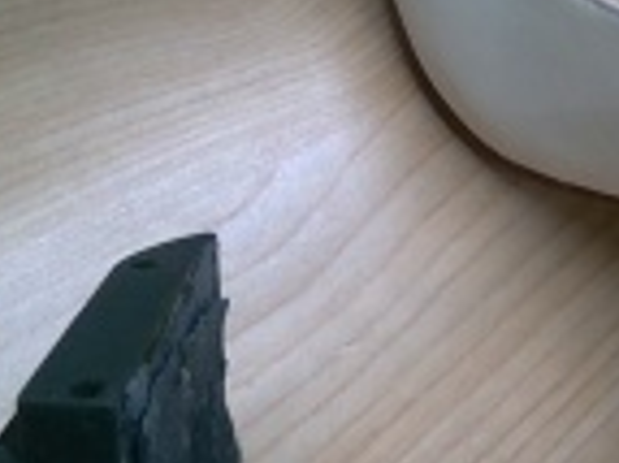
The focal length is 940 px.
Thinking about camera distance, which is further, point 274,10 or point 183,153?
point 274,10

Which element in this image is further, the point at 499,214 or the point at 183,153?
the point at 499,214

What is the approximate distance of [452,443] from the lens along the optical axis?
172 millimetres

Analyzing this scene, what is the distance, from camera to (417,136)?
0.198 meters

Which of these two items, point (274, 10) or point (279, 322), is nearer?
point (279, 322)

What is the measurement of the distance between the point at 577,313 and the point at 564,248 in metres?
0.015

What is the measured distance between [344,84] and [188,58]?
0.107 feet

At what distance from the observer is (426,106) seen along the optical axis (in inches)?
7.97

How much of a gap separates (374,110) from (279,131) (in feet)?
0.075

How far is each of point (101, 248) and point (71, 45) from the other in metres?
0.040

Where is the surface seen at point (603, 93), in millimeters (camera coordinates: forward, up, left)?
(168, 25, -53)

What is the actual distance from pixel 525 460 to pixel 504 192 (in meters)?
0.058

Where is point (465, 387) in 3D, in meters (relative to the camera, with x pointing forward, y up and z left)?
(0.178, -0.030, -0.030)

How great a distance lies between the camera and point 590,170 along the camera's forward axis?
0.580 feet

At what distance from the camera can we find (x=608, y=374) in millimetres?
191

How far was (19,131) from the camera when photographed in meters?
0.167

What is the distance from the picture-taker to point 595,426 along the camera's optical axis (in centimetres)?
18.5

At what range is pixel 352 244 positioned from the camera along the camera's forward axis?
7.16 inches

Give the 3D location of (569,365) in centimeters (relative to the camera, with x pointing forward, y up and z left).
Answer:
(18.9, -2.8, -5.3)

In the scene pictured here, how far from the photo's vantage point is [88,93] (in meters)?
0.175
